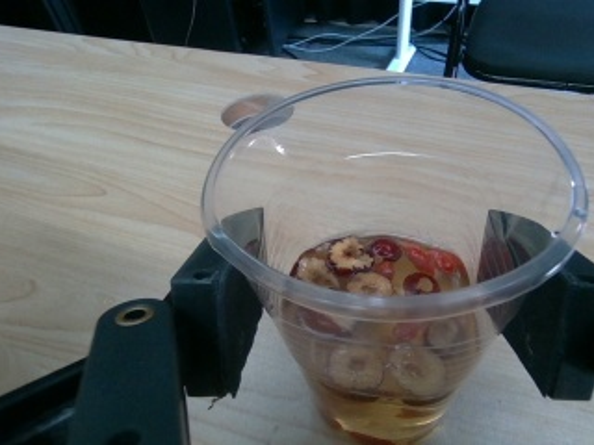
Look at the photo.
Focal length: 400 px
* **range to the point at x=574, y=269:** 7.0 cm
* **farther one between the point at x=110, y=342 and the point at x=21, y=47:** the point at x=21, y=47
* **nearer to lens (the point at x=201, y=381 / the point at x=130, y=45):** the point at x=201, y=381
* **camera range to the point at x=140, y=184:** 23.5 cm
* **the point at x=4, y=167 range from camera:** 26.0 cm
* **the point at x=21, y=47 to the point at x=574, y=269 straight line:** 49.3 cm
